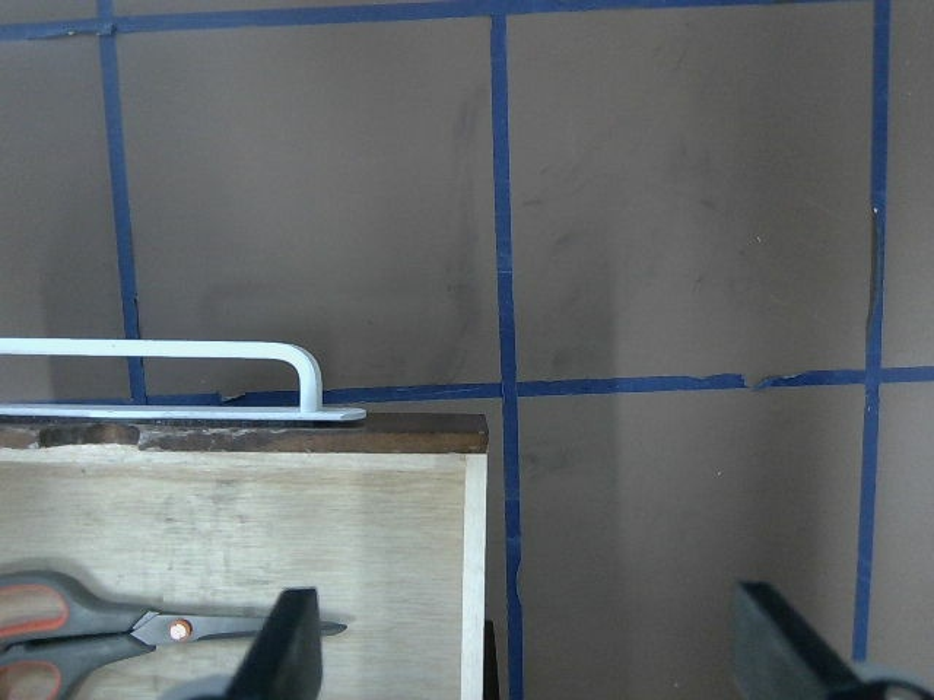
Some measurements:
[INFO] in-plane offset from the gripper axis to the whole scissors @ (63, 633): 8 inches left, 4 inches down
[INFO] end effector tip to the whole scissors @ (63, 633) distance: 11 inches
